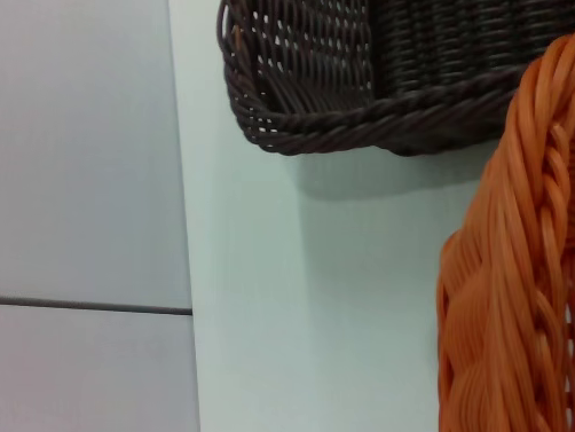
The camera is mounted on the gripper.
Measured in 3D, the distance from the spot at (301, 315) to the spot at (292, 386) is 4 cm.
The 3D distance between the spot at (564, 10) and the spot at (469, 173) comes to 9 cm.
From the lens, the spot at (564, 10) is about 33 cm away.
The distance of the spot at (46, 348) from the spot at (45, 214) is about 7 cm.
Between the spot at (46, 348) and the spot at (96, 146), the greater distance from the camera belongs to the spot at (96, 146).
The estimated depth of the spot at (301, 315) from the camera is 41 cm.
